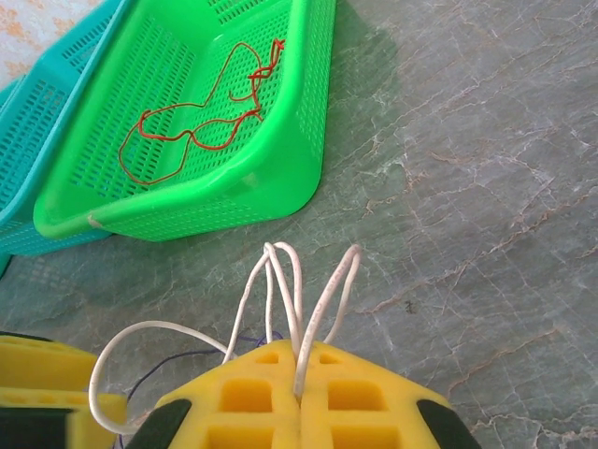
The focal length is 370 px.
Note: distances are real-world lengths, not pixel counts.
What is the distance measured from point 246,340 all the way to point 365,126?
18.4 centimetres

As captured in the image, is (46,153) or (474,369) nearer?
(474,369)

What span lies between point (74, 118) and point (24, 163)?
247mm

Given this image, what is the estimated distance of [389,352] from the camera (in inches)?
7.92

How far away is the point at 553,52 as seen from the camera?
23.1 cm

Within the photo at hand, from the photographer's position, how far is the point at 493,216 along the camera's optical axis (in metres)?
0.205

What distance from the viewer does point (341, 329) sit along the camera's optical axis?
0.221 meters

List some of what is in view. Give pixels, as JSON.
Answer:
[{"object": "looped white cable", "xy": [295, 327]}]

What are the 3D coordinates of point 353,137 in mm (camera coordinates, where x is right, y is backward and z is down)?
(40, -288, -67)

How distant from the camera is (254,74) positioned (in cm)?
36.1

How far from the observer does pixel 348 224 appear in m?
0.253

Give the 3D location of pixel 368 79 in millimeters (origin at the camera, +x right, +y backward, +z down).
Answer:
(56, -309, -120)

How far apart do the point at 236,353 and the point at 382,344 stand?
0.346ft

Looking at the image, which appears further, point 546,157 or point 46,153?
point 46,153

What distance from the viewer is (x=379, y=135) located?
0.275 meters

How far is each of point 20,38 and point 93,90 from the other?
34.3 centimetres

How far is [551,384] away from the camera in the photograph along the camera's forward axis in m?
0.159

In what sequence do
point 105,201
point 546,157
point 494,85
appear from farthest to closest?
1. point 105,201
2. point 494,85
3. point 546,157
